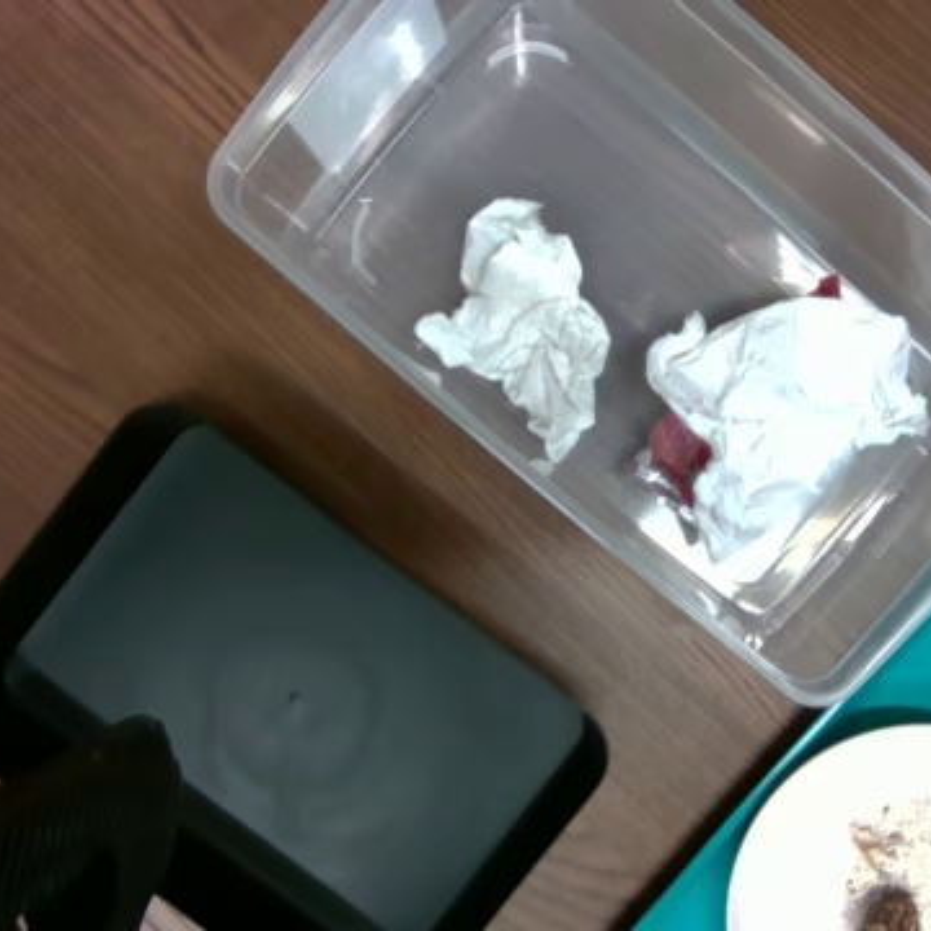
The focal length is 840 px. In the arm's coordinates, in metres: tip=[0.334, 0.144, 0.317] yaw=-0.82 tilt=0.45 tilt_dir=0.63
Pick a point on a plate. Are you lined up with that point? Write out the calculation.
Plate: pixel (916, 761)
Going straight down, the gripper lands at: (543, 528)
Error right in the image ≈ 0.187 m
Error up in the image ≈ -0.113 m
Image right, in the arm's axes = (cos(yaw), sin(yaw)) = (cos(-0.82), sin(-0.82)) = (0.682, -0.731)
Image up, in the arm's axes = (-sin(yaw), cos(yaw)) = (0.731, 0.682)
Move = error right × image right + error up × image up = 0.187 × (0.682, -0.731) + (-0.113) × (0.731, 0.682) = (0.045, -0.214) m
Target = tip + move = (0.334, 0.144) + (0.045, -0.214) = (0.379, -0.070) m
Length of the move = √(0.045² + (-0.214)²) = 0.219 m
Lined up (within 0.02 m)? 0.219 ≥ 0.02, so no
